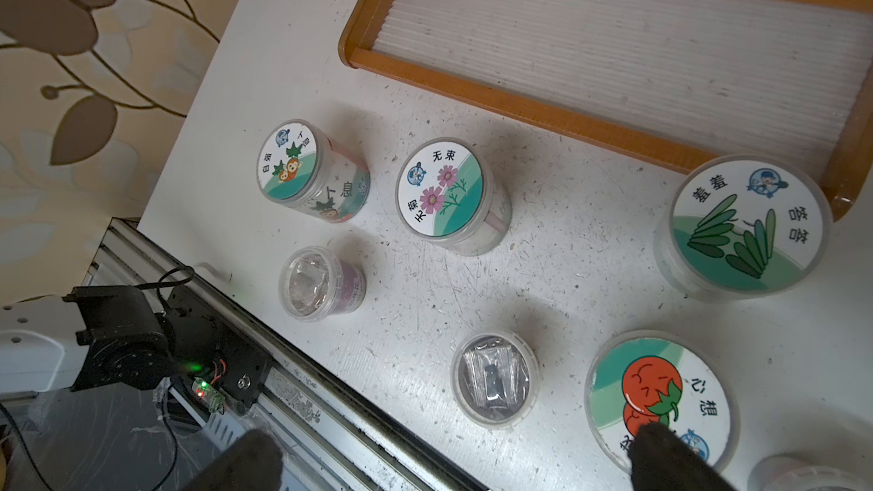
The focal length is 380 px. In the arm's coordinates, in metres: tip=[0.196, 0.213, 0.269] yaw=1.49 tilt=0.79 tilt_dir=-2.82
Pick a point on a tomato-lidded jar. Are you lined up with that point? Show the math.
Tomato-lidded jar: at (660, 398)
Where the gripper would land if it went straight down: (558, 372)
Offset right in the image ~ 0.068 m
Offset up in the image ~ -0.006 m
Image right, in the arm's axes = (cos(yaw), sin(yaw)) = (cos(1.49), sin(1.49)) = (0.081, 0.997)
Image up, in the arm's axes = (-sin(yaw), cos(yaw)) = (-0.997, 0.081)
Move = offset right * image right + offset up * image up = 0.068 * (0.081, 0.997) + (-0.006) * (-0.997, 0.081) = (0.011, 0.067) m
New position = tip + move = (0.196, 0.213) + (0.011, 0.067) = (0.207, 0.280) m
Length of the move = sqrt(0.011**2 + 0.067**2) = 0.068 m
Lined up (within 0.02 m)? 0.068 >= 0.02, so no
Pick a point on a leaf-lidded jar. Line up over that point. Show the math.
Leaf-lidded jar: at (748, 220)
Where the gripper would land if it went straight down: (558, 372)
Offset right in the image ~ 0.125 m
Offset up in the image ~ 0.092 m
Image right, in the arm's axes = (cos(yaw), sin(yaw)) = (cos(1.49), sin(1.49)) = (0.081, 0.997)
Image up, in the arm's axes = (-sin(yaw), cos(yaw)) = (-0.997, 0.081)
Move = offset right * image right + offset up * image up = 0.125 * (0.081, 0.997) + 0.092 * (-0.997, 0.081) = (-0.082, 0.132) m
New position = tip + move = (0.196, 0.213) + (-0.082, 0.132) = (0.114, 0.345) m
Length of the move = sqrt((-0.082)**2 + 0.132**2) = 0.155 m
Already lined up (within 0.02 m)? 0.155 >= 0.02, so no
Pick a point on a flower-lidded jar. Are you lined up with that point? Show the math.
Flower-lidded jar: at (441, 190)
Where the gripper would land if it went straight down: (558, 372)
Offset right in the image ~ -0.075 m
Offset up in the image ~ 0.135 m
Image right, in the arm's axes = (cos(yaw), sin(yaw)) = (cos(1.49), sin(1.49)) = (0.081, 0.997)
Image up, in the arm's axes = (-sin(yaw), cos(yaw)) = (-0.997, 0.081)
Move = offset right * image right + offset up * image up = -0.075 * (0.081, 0.997) + 0.135 * (-0.997, 0.081) = (-0.141, -0.064) m
New position = tip + move = (0.196, 0.213) + (-0.141, -0.064) = (0.055, 0.149) m
Length of the move = sqrt((-0.141)**2 + (-0.064)**2) = 0.155 m
Lined up (within 0.02 m)? 0.155 >= 0.02, so no
